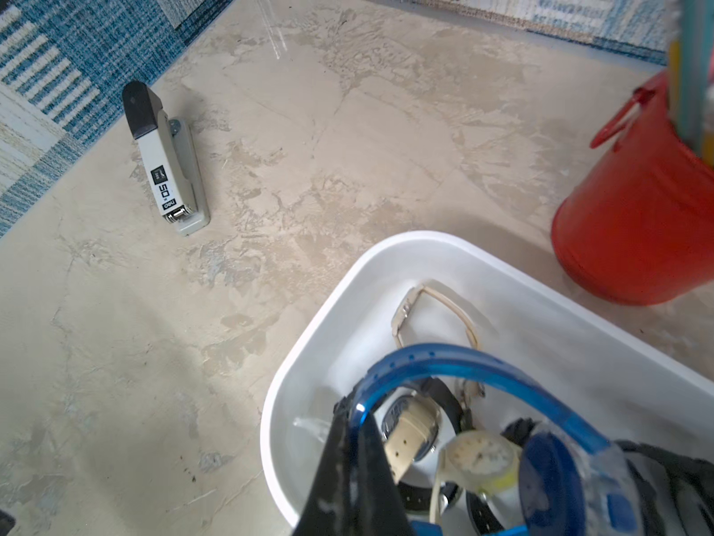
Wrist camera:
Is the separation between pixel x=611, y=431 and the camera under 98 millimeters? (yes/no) no
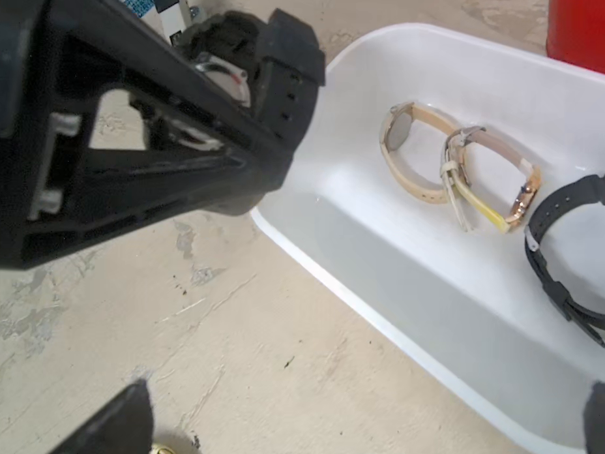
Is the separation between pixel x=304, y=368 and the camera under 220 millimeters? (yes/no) no
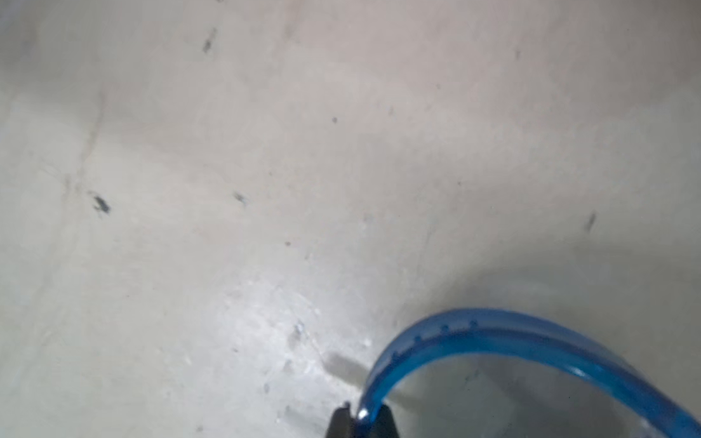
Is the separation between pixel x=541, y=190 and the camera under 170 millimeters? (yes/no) yes
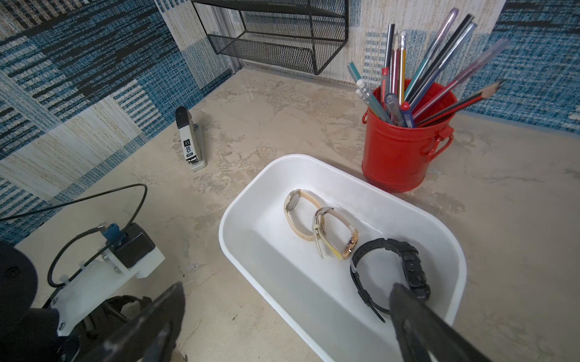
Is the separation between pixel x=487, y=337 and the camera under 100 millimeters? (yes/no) no
